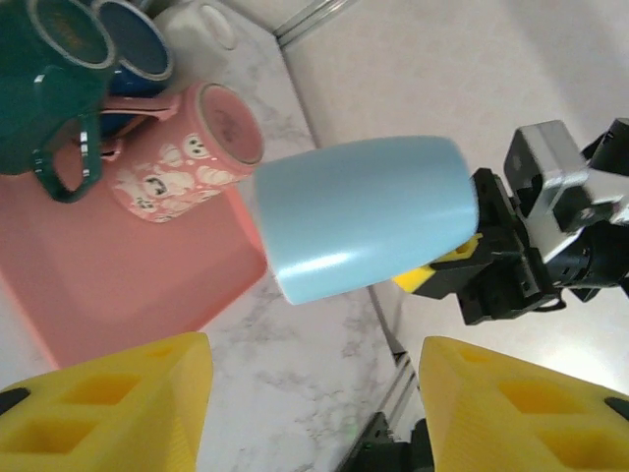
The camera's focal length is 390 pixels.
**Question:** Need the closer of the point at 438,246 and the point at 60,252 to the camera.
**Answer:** Of the point at 438,246 and the point at 60,252, the lower depth value goes to the point at 438,246.

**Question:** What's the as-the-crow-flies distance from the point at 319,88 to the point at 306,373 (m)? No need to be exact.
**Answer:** The 3D distance between the point at 319,88 and the point at 306,373 comes to 0.60 meters.

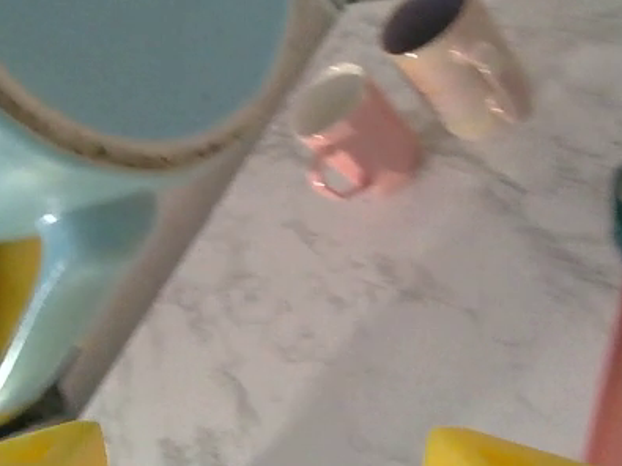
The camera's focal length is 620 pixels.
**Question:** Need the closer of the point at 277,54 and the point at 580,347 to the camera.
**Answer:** Of the point at 277,54 and the point at 580,347, the lower depth value goes to the point at 277,54.

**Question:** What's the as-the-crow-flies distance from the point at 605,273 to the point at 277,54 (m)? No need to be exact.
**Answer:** The 3D distance between the point at 605,273 and the point at 277,54 comes to 0.41 meters.

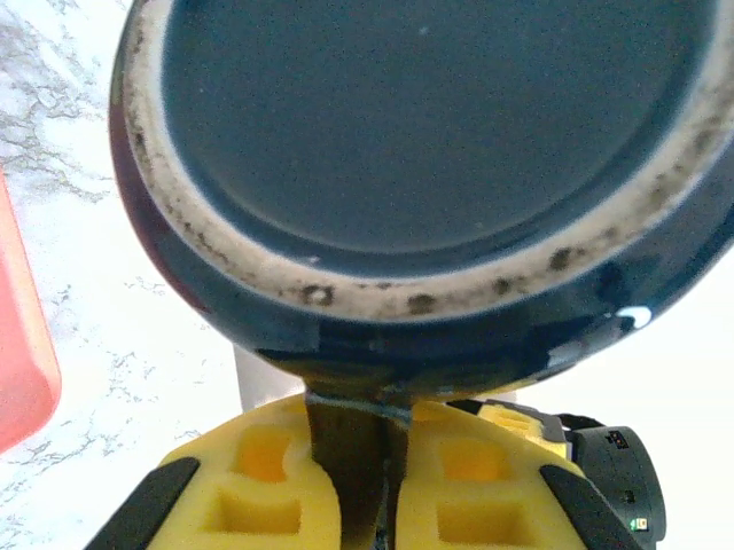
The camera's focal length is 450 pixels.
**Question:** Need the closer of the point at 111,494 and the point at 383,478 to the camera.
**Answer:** Of the point at 111,494 and the point at 383,478, the lower depth value goes to the point at 383,478.

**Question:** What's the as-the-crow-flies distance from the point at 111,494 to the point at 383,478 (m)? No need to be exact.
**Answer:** The 3D distance between the point at 111,494 and the point at 383,478 comes to 0.41 meters.

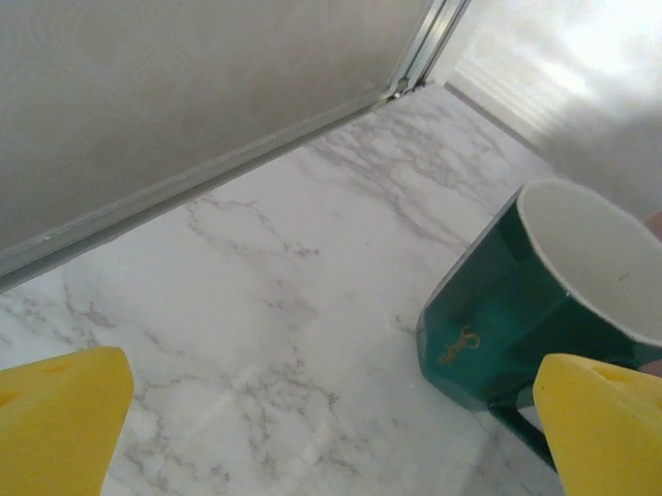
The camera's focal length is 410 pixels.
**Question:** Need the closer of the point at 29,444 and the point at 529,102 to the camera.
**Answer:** Of the point at 29,444 and the point at 529,102, the lower depth value goes to the point at 29,444.

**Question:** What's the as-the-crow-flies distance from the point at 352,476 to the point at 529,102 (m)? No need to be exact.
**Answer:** The 3D distance between the point at 352,476 and the point at 529,102 comes to 0.46 meters.

